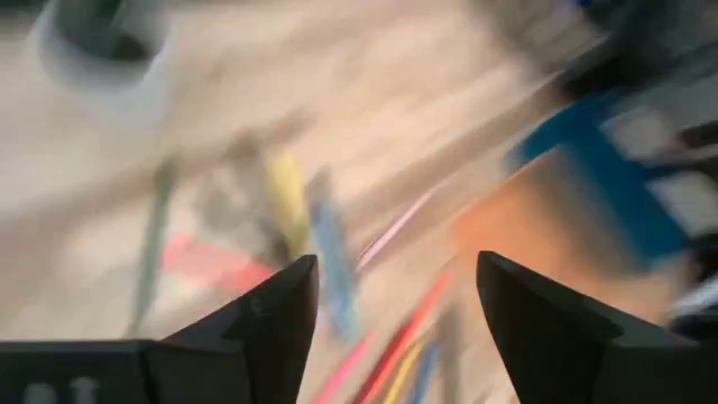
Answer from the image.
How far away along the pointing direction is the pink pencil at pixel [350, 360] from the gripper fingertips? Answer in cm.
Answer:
In the pointing direction, the distance still to close between the jaws and the pink pencil at pixel [350, 360] is 18.2 cm.
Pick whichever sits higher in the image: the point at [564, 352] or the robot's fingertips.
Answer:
In the image, the robot's fingertips appear higher than the point at [564, 352].
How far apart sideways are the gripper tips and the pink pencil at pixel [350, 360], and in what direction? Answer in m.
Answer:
The arm's lateral step to align the jaws with the pink pencil at pixel [350, 360] is 0.022 m left.
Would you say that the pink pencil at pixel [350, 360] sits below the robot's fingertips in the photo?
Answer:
Yes.
